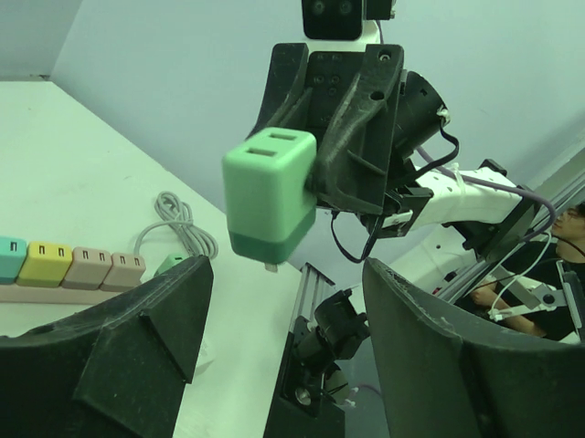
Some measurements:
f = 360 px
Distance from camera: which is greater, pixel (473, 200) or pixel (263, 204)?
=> Pixel (473, 200)
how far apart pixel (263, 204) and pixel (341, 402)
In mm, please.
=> 578 mm
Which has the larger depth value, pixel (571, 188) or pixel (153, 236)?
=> Pixel (571, 188)
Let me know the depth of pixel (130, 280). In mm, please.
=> 447 mm
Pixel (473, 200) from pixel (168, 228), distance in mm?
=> 505 mm
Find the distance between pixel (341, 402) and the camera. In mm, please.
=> 608 mm
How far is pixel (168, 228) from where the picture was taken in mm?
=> 657 mm
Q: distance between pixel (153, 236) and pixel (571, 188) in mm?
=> 851 mm
